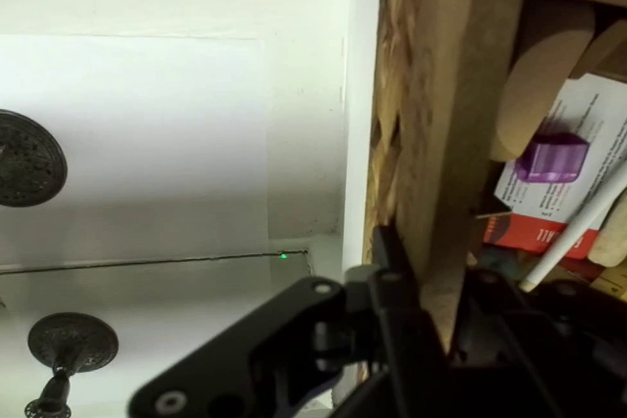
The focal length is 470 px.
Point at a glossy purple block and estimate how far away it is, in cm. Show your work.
Pixel: (552, 159)
Endpoints: (552, 134), (552, 182)
Size in pixels = 182 - 134 = 48 px
Real size ~ 2.2 cm
Depth = focal length * real size / size in pixels = 470 * 2.2 / 48 = 21.5 cm
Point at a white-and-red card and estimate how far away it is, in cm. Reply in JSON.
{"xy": [608, 119], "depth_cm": 21.0}
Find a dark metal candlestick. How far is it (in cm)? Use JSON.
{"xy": [4, 162], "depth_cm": 39.6}
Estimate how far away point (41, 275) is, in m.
0.484
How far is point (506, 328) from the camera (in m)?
0.097
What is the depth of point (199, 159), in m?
0.445
